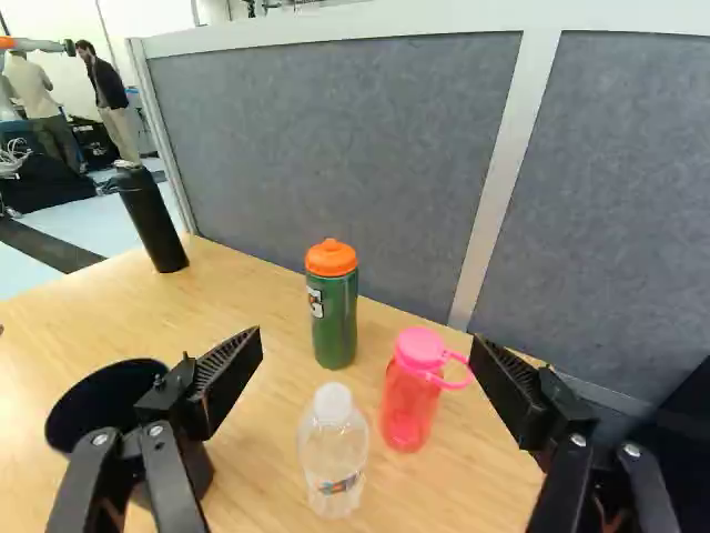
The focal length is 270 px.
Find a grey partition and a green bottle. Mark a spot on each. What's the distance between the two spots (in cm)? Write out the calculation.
Grey partition: pixel (334, 146), depth ≈ 50.5 cm
Green bottle: pixel (334, 318), depth ≈ 37.9 cm
Offset across the image ≈ 30.8 cm
Depth offset = 50.5 − 37.9 = 12.6 cm
Distance = √(offset across the image² + depth offset²) = √(30.8² + 12.6²) = 33.3 cm
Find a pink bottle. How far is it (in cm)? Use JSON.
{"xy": [409, 403], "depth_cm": 29.1}
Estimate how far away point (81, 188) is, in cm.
320.9
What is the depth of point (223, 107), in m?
0.583
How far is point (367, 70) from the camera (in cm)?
41.7
